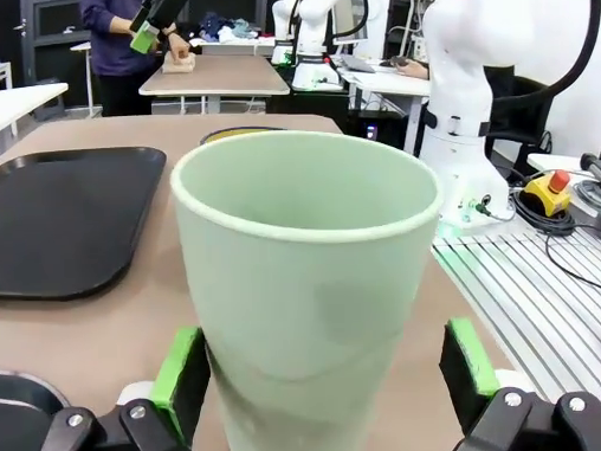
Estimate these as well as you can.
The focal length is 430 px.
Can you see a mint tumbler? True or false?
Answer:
True
